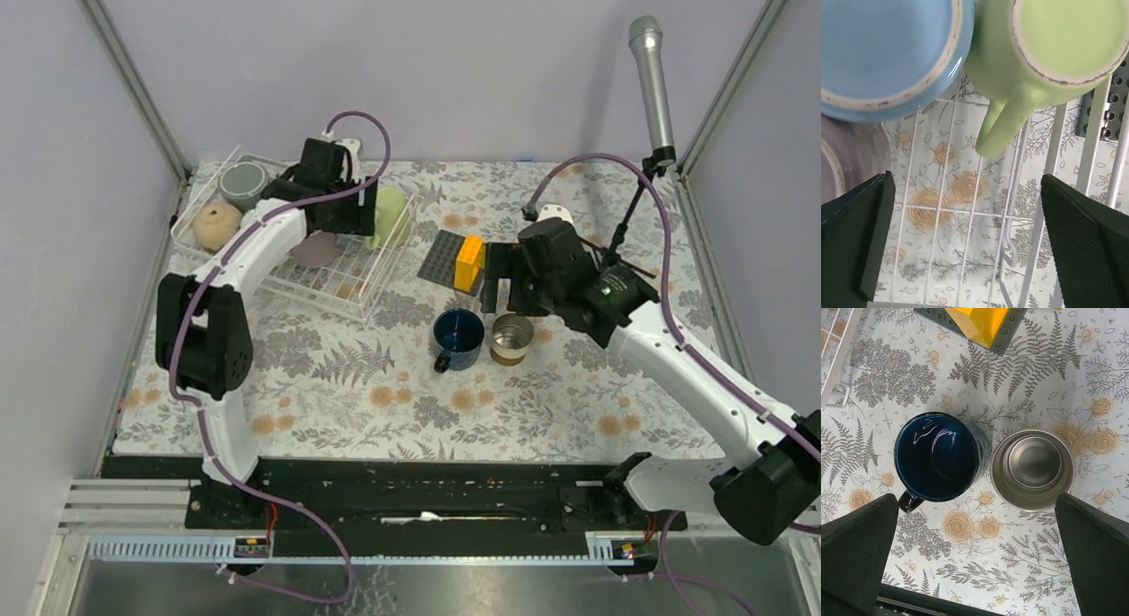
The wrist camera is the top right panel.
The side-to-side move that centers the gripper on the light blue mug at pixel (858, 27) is 4.8 cm left.
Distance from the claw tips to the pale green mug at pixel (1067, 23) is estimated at 8.2 cm.
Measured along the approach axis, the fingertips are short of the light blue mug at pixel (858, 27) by 4.5 cm.
